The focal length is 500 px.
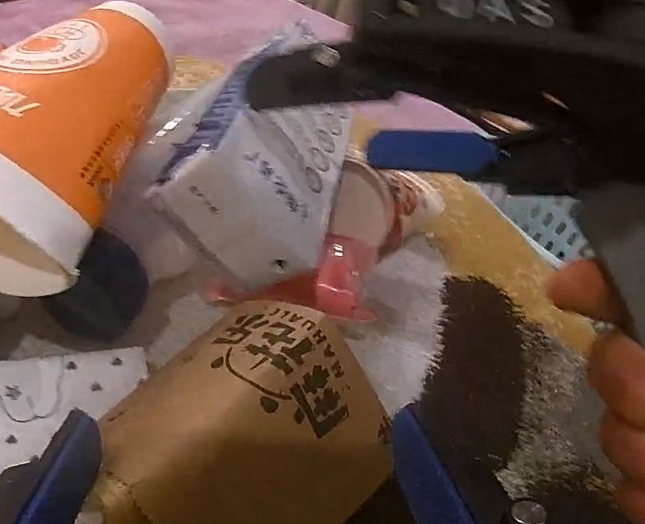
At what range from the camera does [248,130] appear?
0.498 ft

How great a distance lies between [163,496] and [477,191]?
0.300 m

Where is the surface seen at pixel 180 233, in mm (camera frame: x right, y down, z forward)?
(-46, -10, 156)

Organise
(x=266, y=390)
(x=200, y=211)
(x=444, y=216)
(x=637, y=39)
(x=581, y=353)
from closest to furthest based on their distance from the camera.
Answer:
1. (x=637, y=39)
2. (x=266, y=390)
3. (x=200, y=211)
4. (x=581, y=353)
5. (x=444, y=216)

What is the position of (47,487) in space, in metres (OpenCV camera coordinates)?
(-0.051, 0.043, 0.077)

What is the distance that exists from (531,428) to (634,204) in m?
0.125

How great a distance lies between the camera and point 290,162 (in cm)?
16.8

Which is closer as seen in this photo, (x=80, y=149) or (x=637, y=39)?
(x=637, y=39)

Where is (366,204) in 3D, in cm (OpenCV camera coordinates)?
(2.0, -2.5, 21.6)

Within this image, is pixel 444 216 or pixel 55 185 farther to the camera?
pixel 444 216

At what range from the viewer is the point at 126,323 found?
0.161 meters

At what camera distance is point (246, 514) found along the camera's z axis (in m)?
0.116

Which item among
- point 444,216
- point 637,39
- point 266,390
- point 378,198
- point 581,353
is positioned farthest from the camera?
point 444,216

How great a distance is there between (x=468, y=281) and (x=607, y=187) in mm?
149

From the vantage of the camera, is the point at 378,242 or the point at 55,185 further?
the point at 378,242

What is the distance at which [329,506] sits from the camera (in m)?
0.134

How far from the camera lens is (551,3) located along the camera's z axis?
0.080 meters

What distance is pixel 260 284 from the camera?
0.549ft

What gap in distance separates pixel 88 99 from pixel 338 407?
0.119 m

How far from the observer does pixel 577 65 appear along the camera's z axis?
8.1 cm

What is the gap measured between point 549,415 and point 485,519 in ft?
0.490

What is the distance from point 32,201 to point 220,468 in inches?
3.19

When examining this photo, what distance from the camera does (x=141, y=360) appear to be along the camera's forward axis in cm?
15.1
